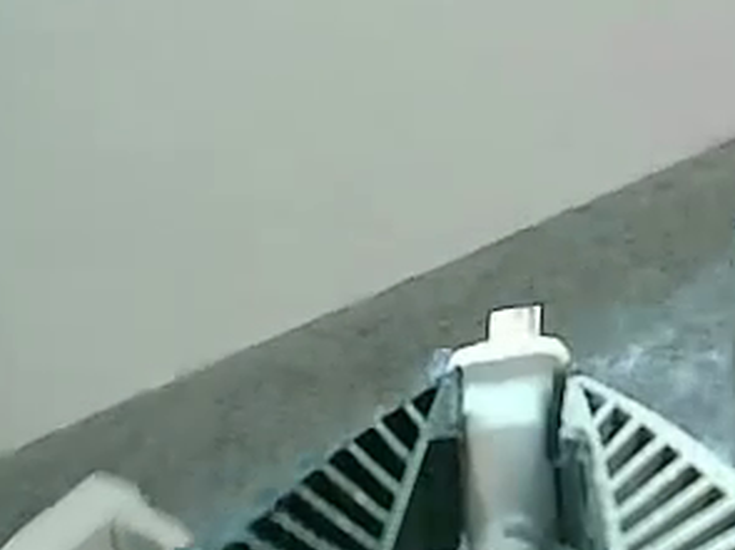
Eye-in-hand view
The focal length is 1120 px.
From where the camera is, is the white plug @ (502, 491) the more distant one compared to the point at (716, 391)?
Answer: nope
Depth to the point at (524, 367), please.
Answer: It's 134 mm away.
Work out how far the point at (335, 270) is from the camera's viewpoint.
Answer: The point at (335, 270) sits about 523 mm away.
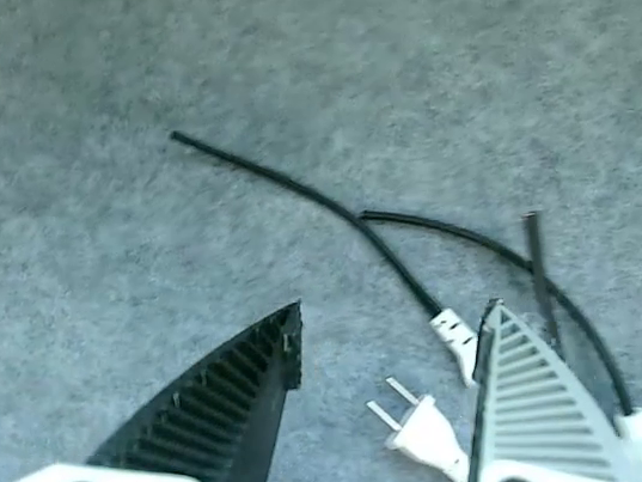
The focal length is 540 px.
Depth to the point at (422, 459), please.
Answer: It's 208 mm away.
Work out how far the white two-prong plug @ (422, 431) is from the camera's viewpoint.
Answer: The white two-prong plug @ (422, 431) sits about 208 mm away.
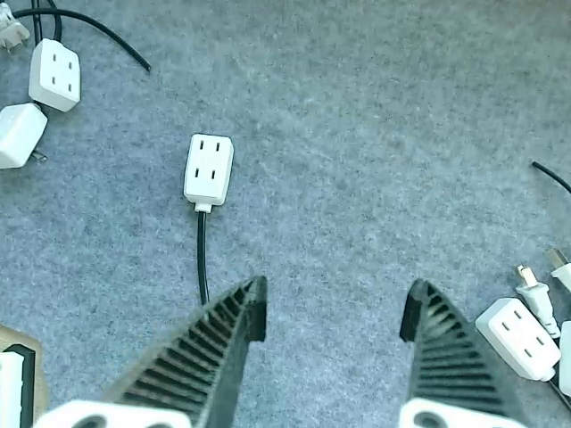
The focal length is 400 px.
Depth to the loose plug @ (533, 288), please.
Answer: It's 275 mm away.
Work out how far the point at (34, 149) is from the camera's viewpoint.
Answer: The point at (34, 149) sits about 309 mm away.
